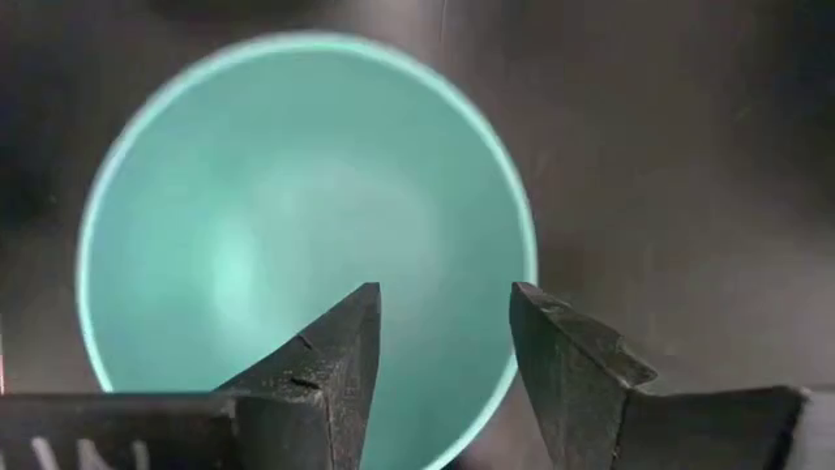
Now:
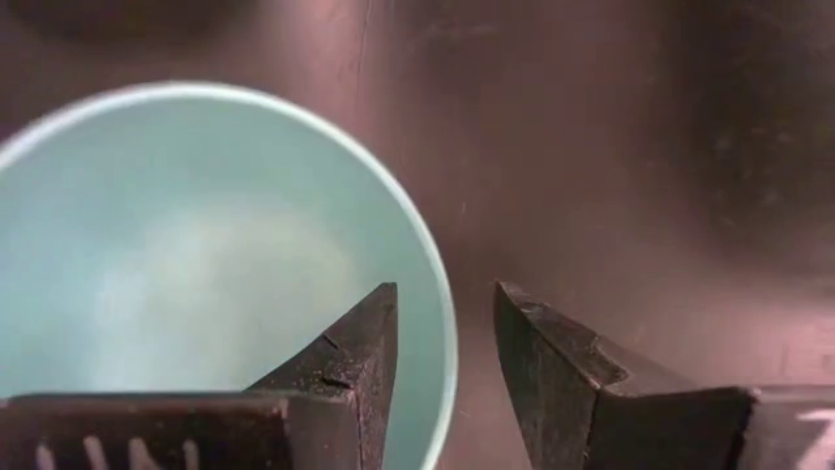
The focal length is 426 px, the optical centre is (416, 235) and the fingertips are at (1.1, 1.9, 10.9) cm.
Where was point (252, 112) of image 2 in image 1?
[349, 63]
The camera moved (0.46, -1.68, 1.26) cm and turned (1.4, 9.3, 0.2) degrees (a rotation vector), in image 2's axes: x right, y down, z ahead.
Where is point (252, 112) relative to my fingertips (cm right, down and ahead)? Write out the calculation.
Match in image 1: (349, 63)
Lens distortion: small
With the camera's turn undone = (349, 63) rotated by (-1.4, -9.3, -0.2) degrees = (276, 69)
Parallax in y = 69 − 112 = -43 px
Pixels from centre = 69 − 235 = -166 px
Depth = (focal length × move down − pixels from centre × move ahead) / parallax = (426 × (-1.68) − (-166) × 1.26) / (-43) = (-715.68 − (-209.16)) / (-43) = -506.52 / (-43) = 11.8 cm
Right of the camera = (x − centre x) × depth / focal length = (252 − 416) × 11.8 / 426 = -4.5 cm
Down from the camera = (y − centre y) × depth / focal length = (112 − 235) × 11.8 / 426 = -3.4 cm
From the fingertips = (right, down, depth) − fingertips = (-4.5, -3.4, 11.8) − (1.1, 1.9, 10.9) = (-5.6, -5.3, 0.9) cm
Between the fingers? no
